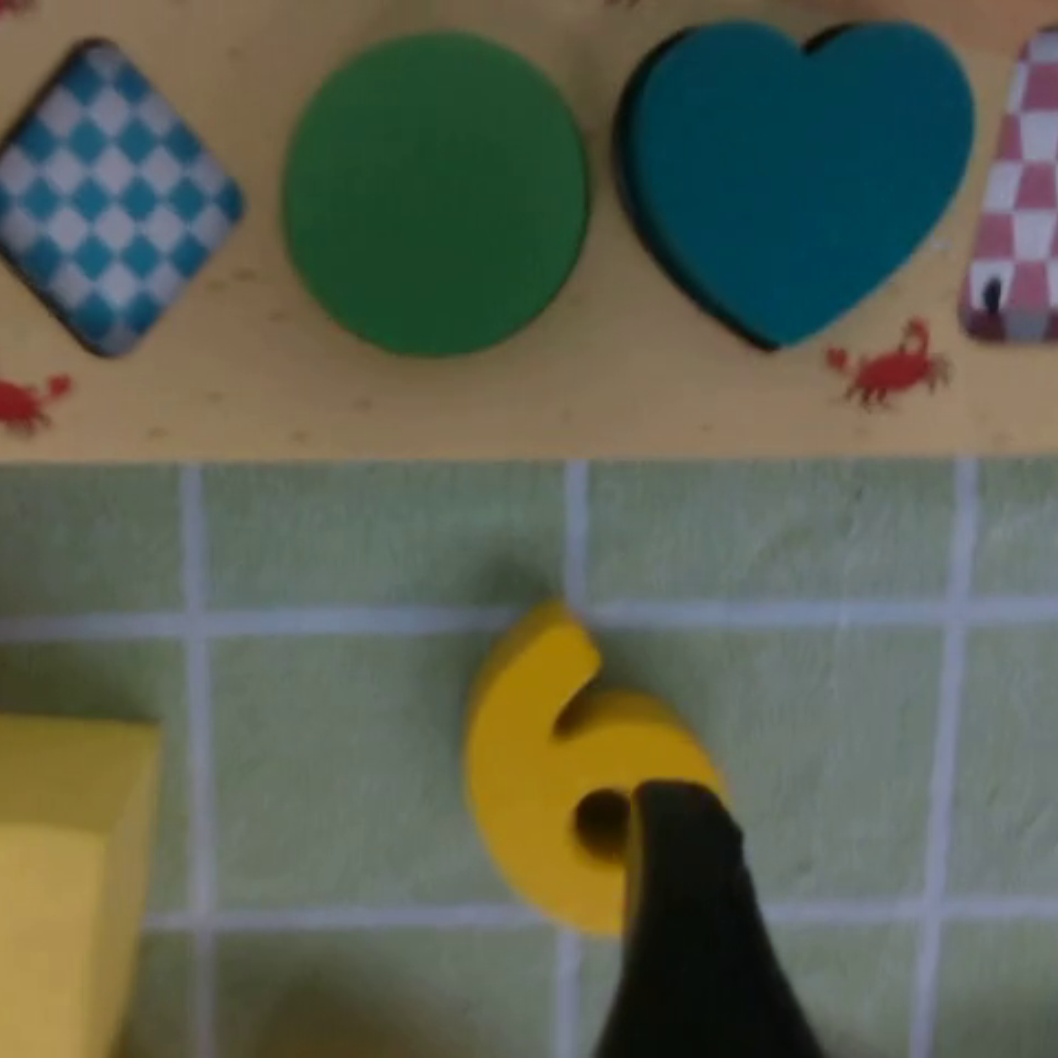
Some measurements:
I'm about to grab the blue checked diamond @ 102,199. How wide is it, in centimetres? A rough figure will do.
Approximately 3cm.

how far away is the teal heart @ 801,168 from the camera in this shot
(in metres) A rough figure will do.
The depth is 0.15m.

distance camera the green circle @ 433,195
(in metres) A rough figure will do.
0.15m.

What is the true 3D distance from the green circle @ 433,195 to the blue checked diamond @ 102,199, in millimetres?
It's about 41mm.

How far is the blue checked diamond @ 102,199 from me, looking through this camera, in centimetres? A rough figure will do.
I'd estimate 16cm.

